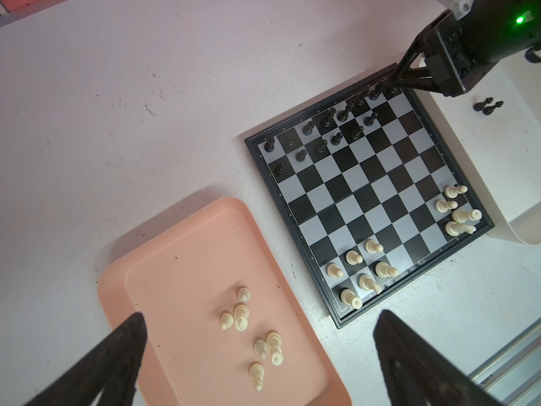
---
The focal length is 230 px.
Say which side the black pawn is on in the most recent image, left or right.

Right.

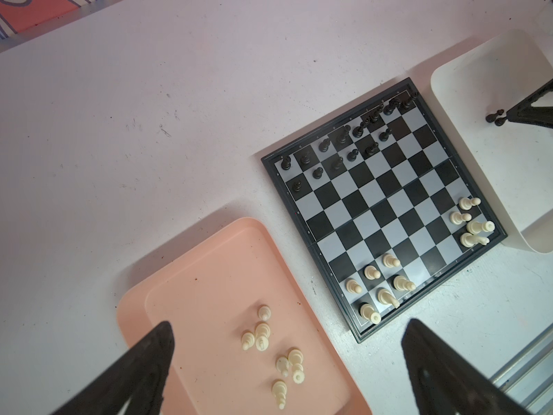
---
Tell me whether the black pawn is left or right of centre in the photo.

Right.

